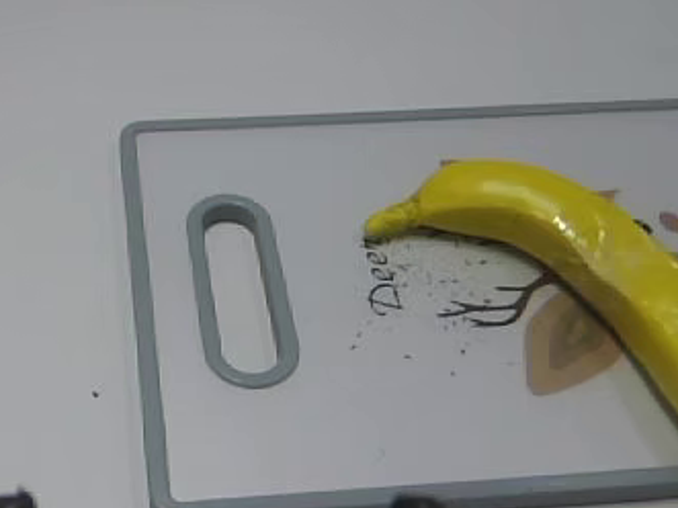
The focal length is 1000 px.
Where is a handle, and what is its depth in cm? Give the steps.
Position in the image: (232, 209)
Edge pixels: (198, 299), (284, 282)
Size in the image = √((284 - 198)² + (299 - 282)²) = 88 px
Actual size ≈ 4.0 cm
Distance = focal length × actual size / size in the image = 1000 × 4.0 / 88 = 45.5 cm
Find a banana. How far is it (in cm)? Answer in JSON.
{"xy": [523, 205], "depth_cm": 44.8}
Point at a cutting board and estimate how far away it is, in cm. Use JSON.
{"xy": [422, 363], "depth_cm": 42.6}
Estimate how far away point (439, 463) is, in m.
0.394
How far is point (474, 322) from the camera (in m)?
0.441
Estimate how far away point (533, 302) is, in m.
0.449
